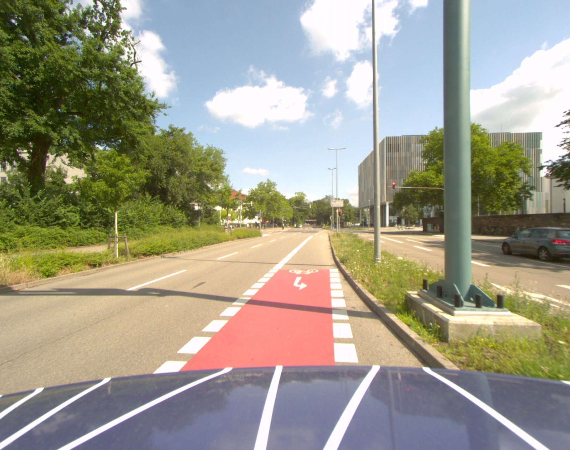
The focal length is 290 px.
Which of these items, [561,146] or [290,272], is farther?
[561,146]

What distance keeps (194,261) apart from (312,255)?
5.72 metres

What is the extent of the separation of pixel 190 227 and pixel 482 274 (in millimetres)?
26673

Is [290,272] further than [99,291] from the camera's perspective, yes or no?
Yes

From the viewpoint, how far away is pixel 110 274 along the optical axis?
33.0 feet

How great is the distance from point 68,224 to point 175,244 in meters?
6.98

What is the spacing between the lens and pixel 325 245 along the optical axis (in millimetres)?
19370

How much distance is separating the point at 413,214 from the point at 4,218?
7415cm

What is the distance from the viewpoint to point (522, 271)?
10.5m

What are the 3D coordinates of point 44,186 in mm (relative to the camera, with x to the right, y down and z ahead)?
(-13900, -2245, 16204)

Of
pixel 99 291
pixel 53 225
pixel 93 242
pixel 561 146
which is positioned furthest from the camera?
pixel 561 146

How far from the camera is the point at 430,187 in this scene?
3812 cm

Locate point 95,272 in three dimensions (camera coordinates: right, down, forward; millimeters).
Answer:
(-6742, 1674, 10009)

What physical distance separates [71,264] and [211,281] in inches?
203

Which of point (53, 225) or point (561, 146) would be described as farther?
point (561, 146)

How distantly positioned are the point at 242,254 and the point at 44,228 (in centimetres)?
1074

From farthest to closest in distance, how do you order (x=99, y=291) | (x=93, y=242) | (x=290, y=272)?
(x=93, y=242), (x=290, y=272), (x=99, y=291)

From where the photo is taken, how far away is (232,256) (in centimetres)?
1445

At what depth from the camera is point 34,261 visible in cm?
867

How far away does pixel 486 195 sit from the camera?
4403 cm

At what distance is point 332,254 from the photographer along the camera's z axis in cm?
1453

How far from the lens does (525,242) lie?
1376 cm

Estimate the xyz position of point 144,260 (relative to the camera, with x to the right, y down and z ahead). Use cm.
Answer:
(-651, 163, 1306)
